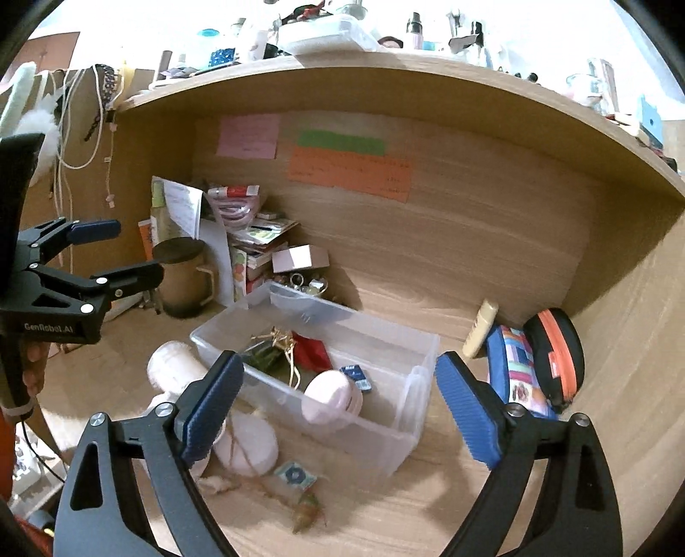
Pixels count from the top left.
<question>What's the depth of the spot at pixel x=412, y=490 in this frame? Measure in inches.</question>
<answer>Roughly 7.9 inches.</answer>
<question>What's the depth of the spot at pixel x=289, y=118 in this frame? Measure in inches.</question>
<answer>Roughly 15.2 inches.</answer>
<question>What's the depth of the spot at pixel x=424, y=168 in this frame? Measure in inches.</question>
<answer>Roughly 13.9 inches.</answer>
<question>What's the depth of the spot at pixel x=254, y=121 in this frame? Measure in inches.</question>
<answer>Roughly 16.1 inches.</answer>
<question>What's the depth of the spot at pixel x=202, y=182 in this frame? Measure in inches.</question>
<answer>Roughly 19.6 inches.</answer>
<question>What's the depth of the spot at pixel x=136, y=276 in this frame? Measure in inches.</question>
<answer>Roughly 5.0 inches.</answer>
